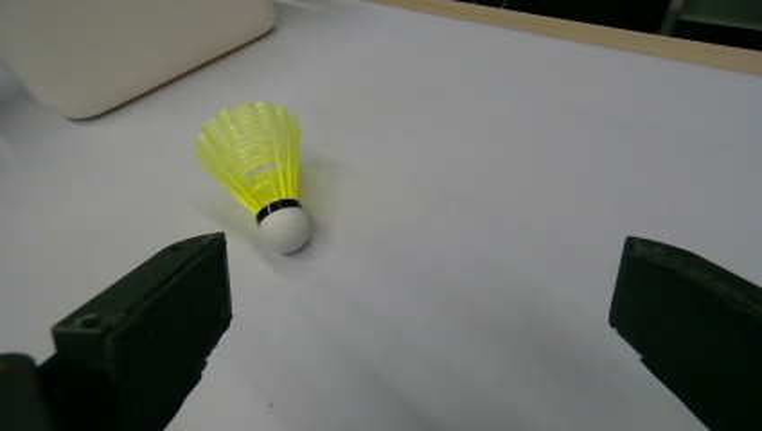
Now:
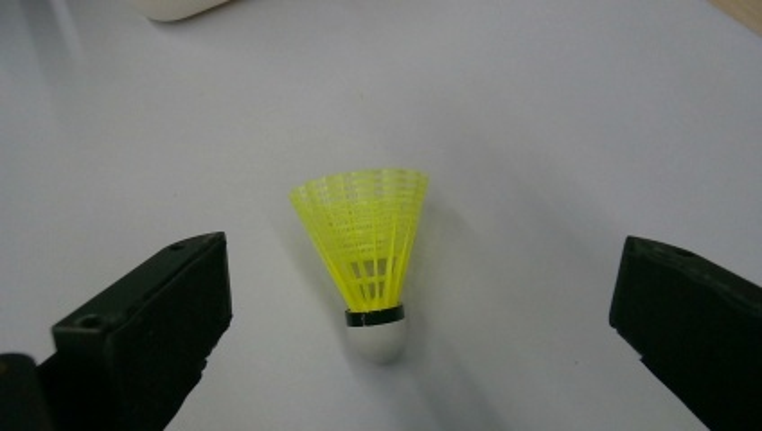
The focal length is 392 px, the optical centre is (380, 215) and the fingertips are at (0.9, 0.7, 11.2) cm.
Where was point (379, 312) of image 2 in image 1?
[278, 202]
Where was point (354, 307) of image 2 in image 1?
[259, 208]
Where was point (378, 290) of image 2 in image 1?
[274, 187]
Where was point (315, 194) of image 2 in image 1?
[210, 133]
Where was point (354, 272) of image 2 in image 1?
[251, 179]
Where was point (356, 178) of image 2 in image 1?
[237, 112]
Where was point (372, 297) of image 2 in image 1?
[271, 194]
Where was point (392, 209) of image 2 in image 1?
[270, 129]
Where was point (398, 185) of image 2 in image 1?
[270, 114]
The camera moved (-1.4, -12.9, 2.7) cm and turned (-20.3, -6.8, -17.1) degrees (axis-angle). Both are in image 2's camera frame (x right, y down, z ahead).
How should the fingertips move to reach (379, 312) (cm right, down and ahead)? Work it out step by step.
Same point in image 1: (278, 202)
Lens distortion: small
Corrected for the turn = (278, 202) rotated by (20.3, 6.8, 17.1) degrees = (350, 33)
Disparity in y = 33 - 312 = -279 px
Pixels from centre = 33 - 215 = -182 px
Depth = (focal length · move down - pixels from centre · move ahead) / disparity = (392 · (-12.9) - (-182) · 2.7) / (-279) = (-5056.8 - (-491.4)) / (-279) = -4565.4 / (-279) = 16.4 cm
Right of the camera = (x - centre x) · depth / focal length = (379 - 380) · 16.4 / 392 = 0.0 cm
Down from the camera = (y - centre y) · depth / focal length = (312 - 215) · 16.4 / 392 = 4.1 cm
Offset = (right, down, depth) - fingertips = (0.0, 4.1, 16.4) - (0.9, 0.7, 11.2) = (-0.9, 3.4, 5.2) cm
Between the fingers? no
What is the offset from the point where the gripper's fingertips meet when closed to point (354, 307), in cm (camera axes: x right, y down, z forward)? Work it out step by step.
Same point in image 1: (259, 208)
Lens distortion: small
Corrected for the turn = (259, 208) rotated by (20.3, 6.8, 17.1) degrees = (329, 35)
Disparity in y = 35 - 307 = -272 px
Pixels from centre = 35 - 215 = -180 px
Depth = (focal length · move down - pixels from centre · move ahead) / disparity = (392 · (-12.9) - (-180) · 2.7) / (-272) = (-5056.8 - (-486)) / (-272) = -4570.8 / (-272) = 16.8 cm
Right of the camera = (x - centre x) · depth / focal length = (354 - 380) · 16.8 / 392 = -1.1 cm
Down from the camera = (y - centre y) · depth / focal length = (307 - 215) · 16.8 / 392 = 3.9 cm
Offset = (right, down, depth) - fingertips = (-1.1, 3.9, 16.8) - (0.9, 0.7, 11.2) = (-2.0, 3.2, 5.6) cm
Between the fingers? no
